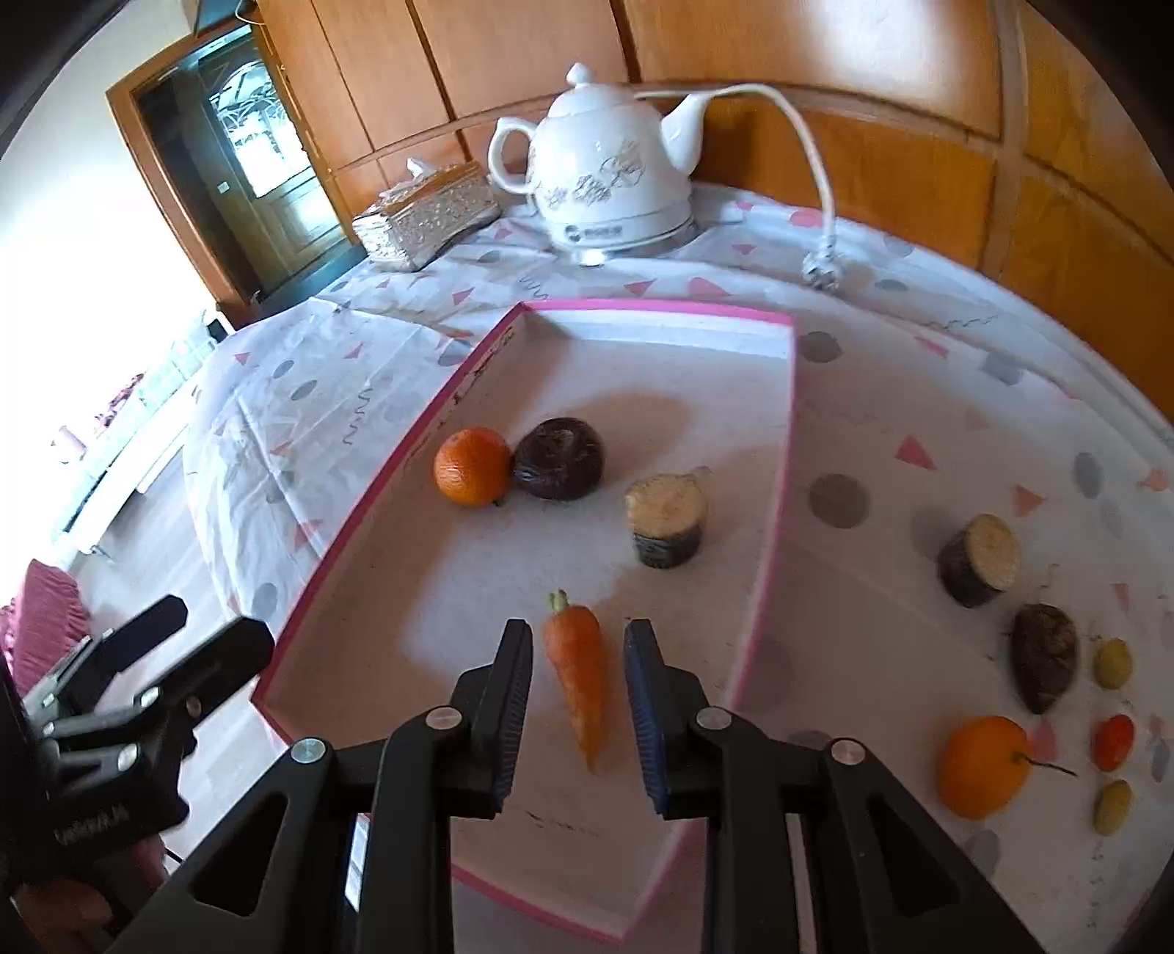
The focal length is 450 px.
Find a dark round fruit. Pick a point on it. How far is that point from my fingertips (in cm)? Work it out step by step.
Where the fingertips would meet: pixel (581, 635), depth ≈ 12.9 cm
Dark round fruit: pixel (560, 455), depth ≈ 20.2 cm
Ahead = object depth - fingertip depth = 20.2 - 12.9 = 7.3 cm
Right of the fingertips ≈ -0.9 cm
Down from the fingertips ≈ -6.2 cm
Straight-line distance = sqrt(ahead^2 + right^2 + down^2) = sqrt(7.3^2 + (-0.9)^2 + (-6.2)^2) = 9.6 cm
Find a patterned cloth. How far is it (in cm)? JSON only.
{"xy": [947, 402], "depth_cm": 20.1}
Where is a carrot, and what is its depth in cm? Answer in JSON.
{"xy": [572, 637], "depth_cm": 15.7}
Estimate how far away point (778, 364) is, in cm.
23.3
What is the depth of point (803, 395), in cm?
22.3
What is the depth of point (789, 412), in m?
0.182
